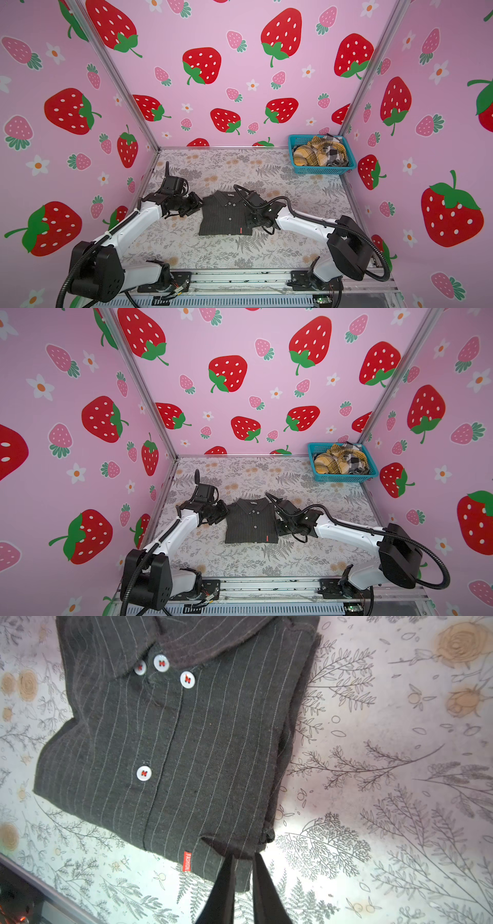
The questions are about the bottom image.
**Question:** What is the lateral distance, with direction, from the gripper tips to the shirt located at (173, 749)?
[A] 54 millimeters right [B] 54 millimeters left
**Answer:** B

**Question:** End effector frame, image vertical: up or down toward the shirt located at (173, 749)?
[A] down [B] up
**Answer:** B

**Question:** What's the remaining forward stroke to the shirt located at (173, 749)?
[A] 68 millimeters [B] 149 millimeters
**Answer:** A

